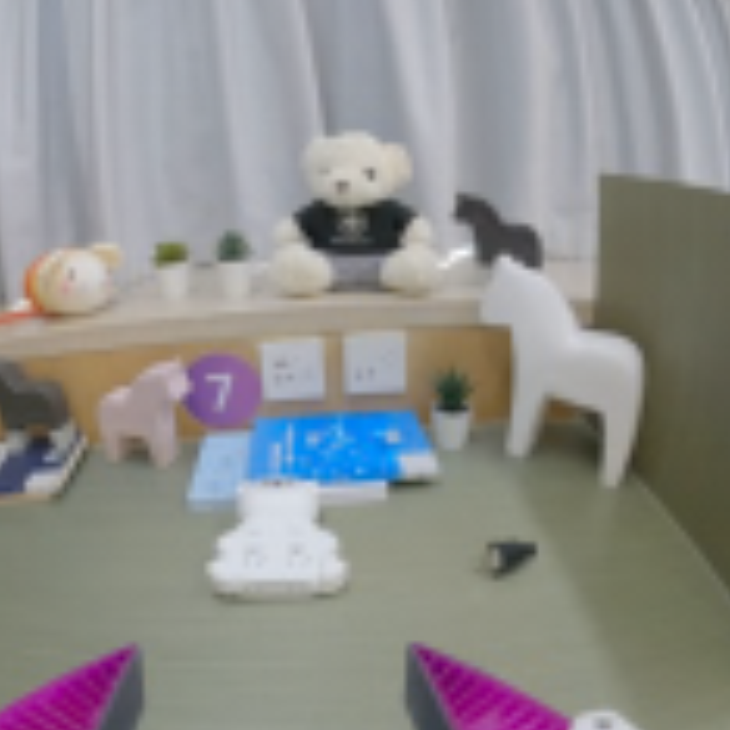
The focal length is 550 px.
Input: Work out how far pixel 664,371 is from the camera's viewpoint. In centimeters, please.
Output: 61.3
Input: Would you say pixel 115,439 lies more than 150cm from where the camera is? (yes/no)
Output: no
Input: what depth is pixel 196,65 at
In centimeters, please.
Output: 102.6
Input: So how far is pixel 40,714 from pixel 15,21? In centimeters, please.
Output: 130.5
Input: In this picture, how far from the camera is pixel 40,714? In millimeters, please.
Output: 88
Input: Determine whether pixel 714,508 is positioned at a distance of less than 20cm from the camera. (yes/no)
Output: no
